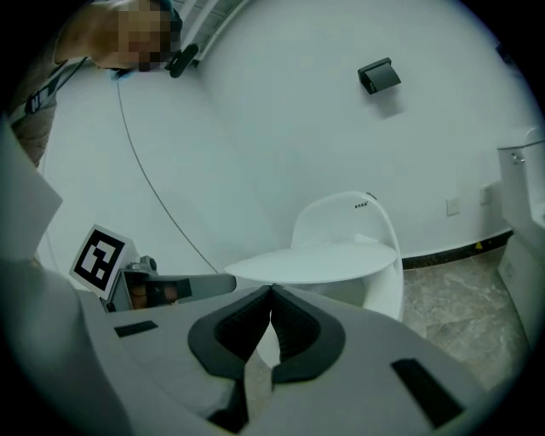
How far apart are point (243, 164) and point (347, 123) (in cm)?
85.2

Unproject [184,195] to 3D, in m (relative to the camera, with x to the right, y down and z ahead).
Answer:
(-0.566, -0.160, 0.726)

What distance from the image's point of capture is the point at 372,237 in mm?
379

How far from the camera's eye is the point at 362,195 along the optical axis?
1.307 ft

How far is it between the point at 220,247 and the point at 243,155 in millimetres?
786

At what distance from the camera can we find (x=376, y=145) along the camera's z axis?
483 mm

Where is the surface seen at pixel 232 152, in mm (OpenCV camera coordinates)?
(-358, -623, 1062)

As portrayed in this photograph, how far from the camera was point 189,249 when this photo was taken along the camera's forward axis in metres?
0.690

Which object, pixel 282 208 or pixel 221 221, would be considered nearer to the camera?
pixel 221 221

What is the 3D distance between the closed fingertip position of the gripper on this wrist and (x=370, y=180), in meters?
0.757

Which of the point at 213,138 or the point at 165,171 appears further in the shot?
the point at 213,138

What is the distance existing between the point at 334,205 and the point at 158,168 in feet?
3.343

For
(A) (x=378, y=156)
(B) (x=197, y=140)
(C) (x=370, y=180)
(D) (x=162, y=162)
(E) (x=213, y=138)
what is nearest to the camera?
(A) (x=378, y=156)

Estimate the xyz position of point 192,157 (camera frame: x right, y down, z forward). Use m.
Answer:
(-0.584, -0.459, 0.802)

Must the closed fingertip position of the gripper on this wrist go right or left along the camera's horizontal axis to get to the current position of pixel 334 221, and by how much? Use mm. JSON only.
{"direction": "right", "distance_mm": 255}

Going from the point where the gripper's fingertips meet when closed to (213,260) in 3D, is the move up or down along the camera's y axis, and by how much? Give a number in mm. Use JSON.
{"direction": "down", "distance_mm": 209}

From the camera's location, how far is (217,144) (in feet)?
3.174

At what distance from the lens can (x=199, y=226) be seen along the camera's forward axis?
0.762 m

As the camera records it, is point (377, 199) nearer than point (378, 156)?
No

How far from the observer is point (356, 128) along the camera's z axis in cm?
50.8

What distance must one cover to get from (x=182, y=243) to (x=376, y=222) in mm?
948

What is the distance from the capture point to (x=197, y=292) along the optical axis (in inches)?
4.41

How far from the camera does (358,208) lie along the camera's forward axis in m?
0.407

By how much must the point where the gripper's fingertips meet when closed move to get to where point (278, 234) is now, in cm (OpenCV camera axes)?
(6.8, 7.8, 104.2)

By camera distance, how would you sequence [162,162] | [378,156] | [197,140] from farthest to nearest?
[197,140] > [162,162] > [378,156]

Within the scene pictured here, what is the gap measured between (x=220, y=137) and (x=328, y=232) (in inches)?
46.10

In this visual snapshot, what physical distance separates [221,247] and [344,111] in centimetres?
110.4
